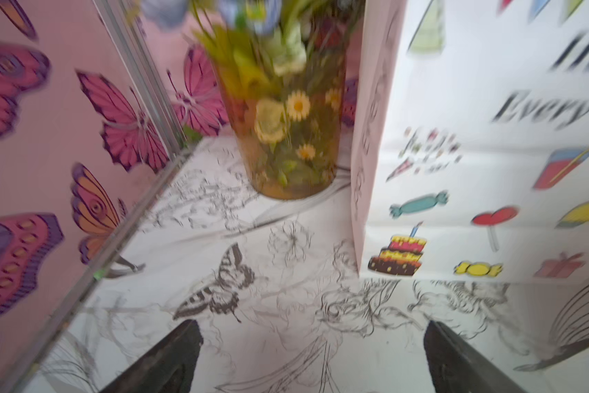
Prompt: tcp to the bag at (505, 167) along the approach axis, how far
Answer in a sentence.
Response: The gripper's remaining advance to be level with the bag is 76 mm.

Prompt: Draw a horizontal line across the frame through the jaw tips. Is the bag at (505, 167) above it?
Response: Yes.

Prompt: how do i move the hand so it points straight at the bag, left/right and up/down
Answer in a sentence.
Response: The alignment correction needed for the bag in the end effector's frame is 120 mm to the right and 41 mm up.

